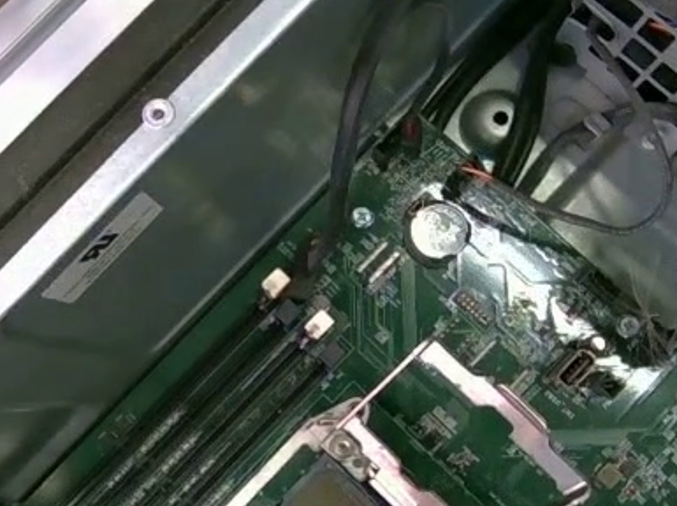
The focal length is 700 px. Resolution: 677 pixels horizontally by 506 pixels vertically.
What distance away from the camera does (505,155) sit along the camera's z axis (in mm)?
274

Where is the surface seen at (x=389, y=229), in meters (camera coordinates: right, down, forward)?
(0.018, -0.008, 0.258)

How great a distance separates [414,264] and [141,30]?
0.163 m

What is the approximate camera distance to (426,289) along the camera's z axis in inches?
9.97

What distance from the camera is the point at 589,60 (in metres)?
0.279

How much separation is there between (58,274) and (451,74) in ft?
0.640

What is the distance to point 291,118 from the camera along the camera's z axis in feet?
0.592

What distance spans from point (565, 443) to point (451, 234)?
0.272 ft

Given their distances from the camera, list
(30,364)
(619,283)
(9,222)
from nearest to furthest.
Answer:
(9,222), (30,364), (619,283)

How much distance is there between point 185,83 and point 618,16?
0.193 meters

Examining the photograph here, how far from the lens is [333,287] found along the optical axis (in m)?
0.253

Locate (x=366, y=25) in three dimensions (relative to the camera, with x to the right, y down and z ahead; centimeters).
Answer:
(0.7, -5.5, 17.4)

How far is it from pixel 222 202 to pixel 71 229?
0.266ft

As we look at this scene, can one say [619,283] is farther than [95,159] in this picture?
Yes

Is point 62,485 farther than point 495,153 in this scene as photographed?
No

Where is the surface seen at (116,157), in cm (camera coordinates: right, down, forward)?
(-3.4, -1.5, 10.6)

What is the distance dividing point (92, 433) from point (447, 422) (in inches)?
5.00

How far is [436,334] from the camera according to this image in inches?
9.84

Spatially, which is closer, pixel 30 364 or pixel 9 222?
pixel 9 222

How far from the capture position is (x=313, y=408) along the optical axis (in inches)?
9.56

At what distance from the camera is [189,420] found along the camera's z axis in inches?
9.30

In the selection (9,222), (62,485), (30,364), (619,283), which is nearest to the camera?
(9,222)

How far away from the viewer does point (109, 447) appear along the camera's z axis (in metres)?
0.240
